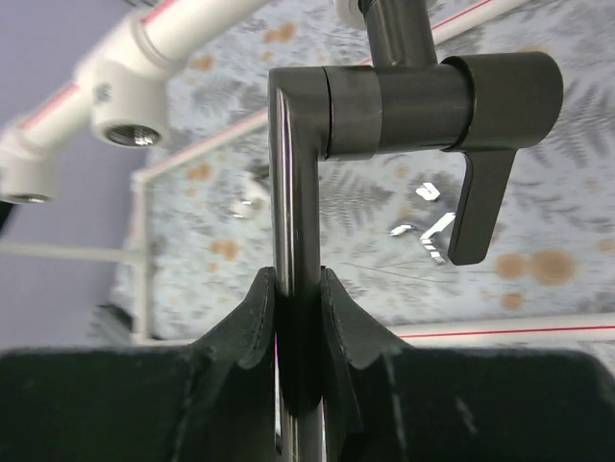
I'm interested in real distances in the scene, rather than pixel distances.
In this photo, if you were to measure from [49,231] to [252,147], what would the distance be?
505 millimetres

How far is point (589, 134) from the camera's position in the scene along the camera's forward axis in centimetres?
39.6

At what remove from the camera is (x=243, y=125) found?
0.697m

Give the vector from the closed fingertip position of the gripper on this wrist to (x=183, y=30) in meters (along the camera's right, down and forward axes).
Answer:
(-0.054, -0.110, 0.021)

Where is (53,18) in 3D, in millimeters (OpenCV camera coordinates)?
(-494, -417, 729)

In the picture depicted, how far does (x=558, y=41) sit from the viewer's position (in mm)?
421

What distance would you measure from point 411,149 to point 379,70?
0.082 feet

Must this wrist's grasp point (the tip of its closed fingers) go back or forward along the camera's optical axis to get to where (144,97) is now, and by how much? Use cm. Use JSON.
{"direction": "forward", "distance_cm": 4.0}

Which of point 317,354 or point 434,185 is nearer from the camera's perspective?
point 317,354

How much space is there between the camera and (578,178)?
398mm

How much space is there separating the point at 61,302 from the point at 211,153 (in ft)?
1.692

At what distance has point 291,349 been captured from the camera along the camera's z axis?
0.108m

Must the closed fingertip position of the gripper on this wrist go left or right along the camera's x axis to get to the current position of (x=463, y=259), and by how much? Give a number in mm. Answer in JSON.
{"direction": "right", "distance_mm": 64}

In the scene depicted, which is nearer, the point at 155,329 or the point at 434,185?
the point at 434,185

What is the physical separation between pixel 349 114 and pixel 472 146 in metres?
0.041

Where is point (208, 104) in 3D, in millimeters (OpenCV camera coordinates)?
(-202, -264, 775)

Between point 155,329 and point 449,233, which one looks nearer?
point 449,233

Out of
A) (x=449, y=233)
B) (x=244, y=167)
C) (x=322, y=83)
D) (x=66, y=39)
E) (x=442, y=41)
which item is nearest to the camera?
(x=322, y=83)

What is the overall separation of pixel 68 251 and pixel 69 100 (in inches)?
21.99

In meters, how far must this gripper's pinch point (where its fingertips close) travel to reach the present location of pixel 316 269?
0.039

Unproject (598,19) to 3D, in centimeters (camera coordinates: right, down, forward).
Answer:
(31.5, -22.8, 40.3)

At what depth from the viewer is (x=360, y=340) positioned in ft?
0.260

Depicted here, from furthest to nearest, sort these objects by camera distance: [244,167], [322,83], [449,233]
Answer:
[244,167]
[449,233]
[322,83]

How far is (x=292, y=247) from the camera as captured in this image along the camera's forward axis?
10.7 centimetres

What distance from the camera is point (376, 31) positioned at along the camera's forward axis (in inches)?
4.60

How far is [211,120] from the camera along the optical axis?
76.1 cm

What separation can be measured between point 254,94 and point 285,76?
2.107 feet
